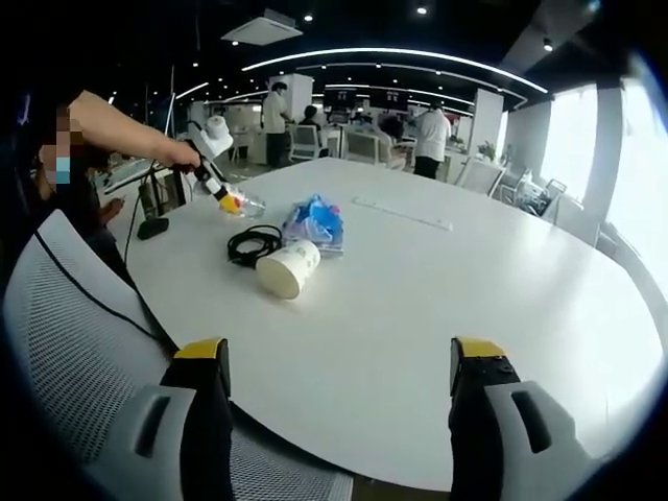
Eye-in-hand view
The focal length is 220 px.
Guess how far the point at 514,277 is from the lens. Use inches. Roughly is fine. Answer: 15 in
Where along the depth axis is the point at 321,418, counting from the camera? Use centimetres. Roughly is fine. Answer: 17 cm
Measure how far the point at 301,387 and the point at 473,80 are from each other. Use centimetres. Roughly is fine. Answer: 583 cm
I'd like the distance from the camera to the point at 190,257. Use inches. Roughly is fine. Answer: 15 in
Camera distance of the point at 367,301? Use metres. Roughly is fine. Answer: 0.32 m
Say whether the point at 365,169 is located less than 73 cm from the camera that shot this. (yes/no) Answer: no
